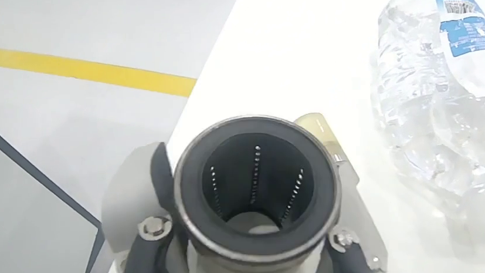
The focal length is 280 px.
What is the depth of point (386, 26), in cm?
19.6
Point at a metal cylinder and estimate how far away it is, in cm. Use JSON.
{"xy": [248, 164], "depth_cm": 10.8}
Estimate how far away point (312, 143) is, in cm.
9.3
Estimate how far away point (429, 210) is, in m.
0.161
